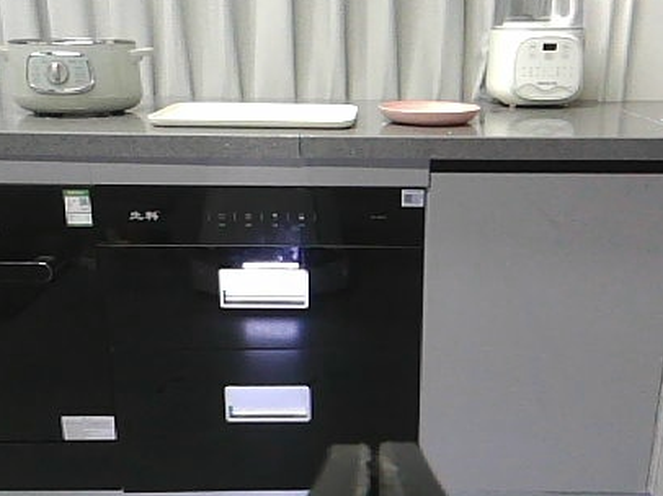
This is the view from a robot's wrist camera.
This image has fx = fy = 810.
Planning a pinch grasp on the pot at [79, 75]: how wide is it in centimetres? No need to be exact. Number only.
14
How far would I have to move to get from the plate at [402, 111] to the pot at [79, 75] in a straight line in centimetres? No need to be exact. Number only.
60
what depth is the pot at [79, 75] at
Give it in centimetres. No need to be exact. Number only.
151
